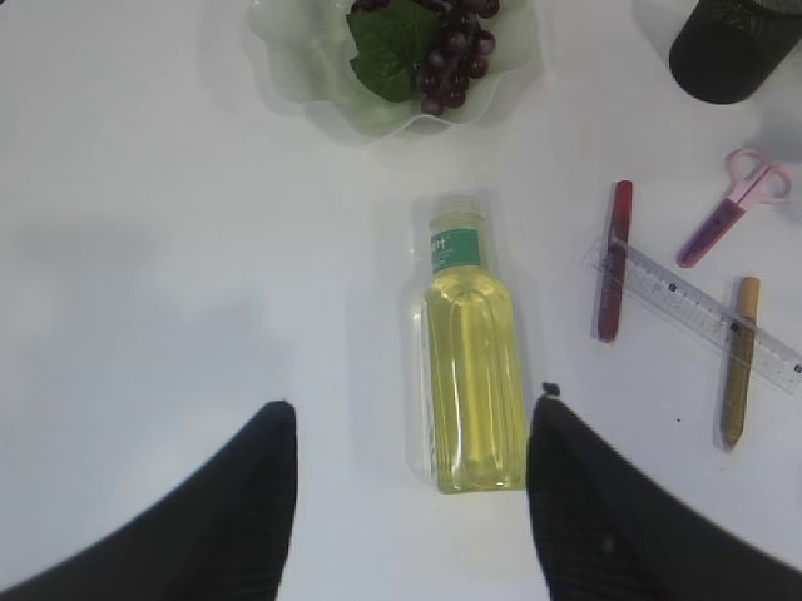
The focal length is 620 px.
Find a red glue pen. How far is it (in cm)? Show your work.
Position in the image: (613, 261)
Edge pixels: (605, 341), (623, 180)
Size in pixels = sqrt((623 - 605)^2 + (341 - 180)^2) = 162 px
Real size ≈ 13.0 cm
Distance from the camera = focal length * real size / size in pixels = 620 * 13.0 / 162 = 49.8 cm
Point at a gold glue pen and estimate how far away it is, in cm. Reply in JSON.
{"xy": [739, 363], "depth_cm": 44.2}
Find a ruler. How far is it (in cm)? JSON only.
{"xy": [701, 314], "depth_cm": 45.8}
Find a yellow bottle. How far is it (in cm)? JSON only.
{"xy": [470, 363], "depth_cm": 39.5}
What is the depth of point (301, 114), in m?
0.52
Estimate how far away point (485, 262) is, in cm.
42.9
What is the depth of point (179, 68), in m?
0.53
